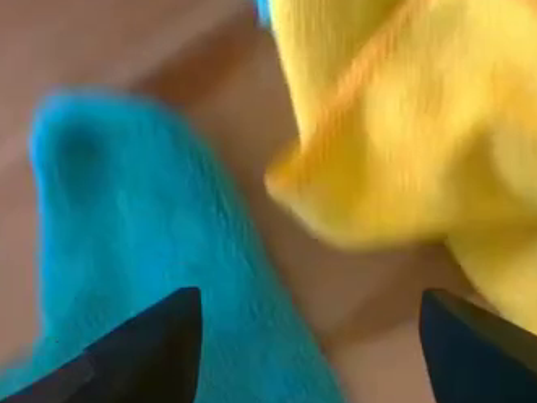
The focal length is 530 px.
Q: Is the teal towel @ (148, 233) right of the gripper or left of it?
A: left
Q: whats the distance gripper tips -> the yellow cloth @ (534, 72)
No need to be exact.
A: 3in
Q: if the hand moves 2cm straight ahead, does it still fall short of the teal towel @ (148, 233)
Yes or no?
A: yes
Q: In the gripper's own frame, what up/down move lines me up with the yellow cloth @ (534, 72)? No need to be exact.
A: up: 2in
